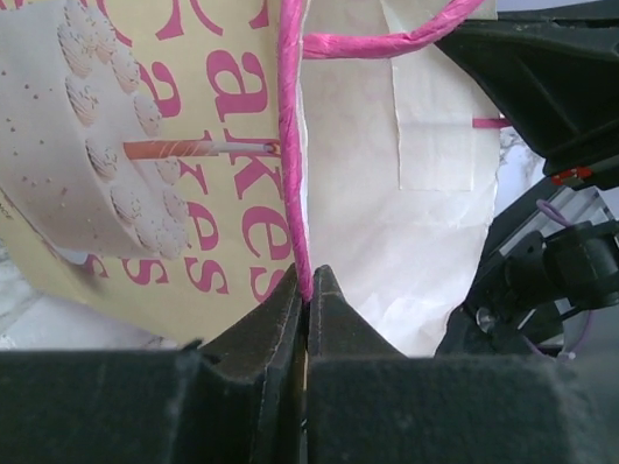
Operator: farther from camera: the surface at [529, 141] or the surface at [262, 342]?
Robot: surface at [529, 141]
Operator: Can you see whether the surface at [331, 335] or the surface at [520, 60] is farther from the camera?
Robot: surface at [520, 60]
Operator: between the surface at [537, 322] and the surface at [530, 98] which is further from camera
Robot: surface at [537, 322]
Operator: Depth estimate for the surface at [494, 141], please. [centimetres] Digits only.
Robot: 22
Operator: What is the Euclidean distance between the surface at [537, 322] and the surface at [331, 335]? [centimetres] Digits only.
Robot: 55
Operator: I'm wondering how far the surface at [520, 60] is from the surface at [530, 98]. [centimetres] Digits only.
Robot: 2
